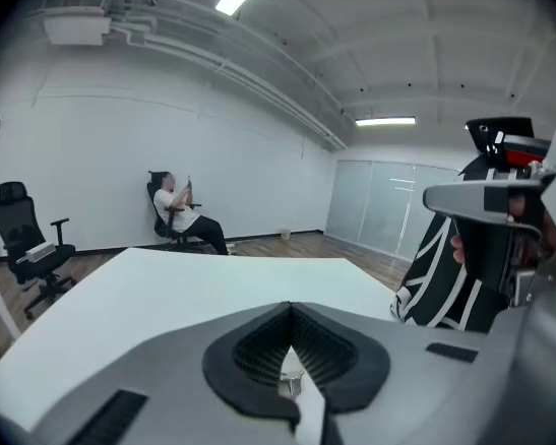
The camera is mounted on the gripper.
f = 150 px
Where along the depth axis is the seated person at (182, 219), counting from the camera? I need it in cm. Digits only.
166.9

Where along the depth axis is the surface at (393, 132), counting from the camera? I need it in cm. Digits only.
296.9

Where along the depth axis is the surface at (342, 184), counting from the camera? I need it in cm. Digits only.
410.9

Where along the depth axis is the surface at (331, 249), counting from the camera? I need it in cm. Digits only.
316.9

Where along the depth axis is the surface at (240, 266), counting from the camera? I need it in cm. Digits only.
46.7

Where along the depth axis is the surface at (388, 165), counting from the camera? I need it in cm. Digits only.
312.2

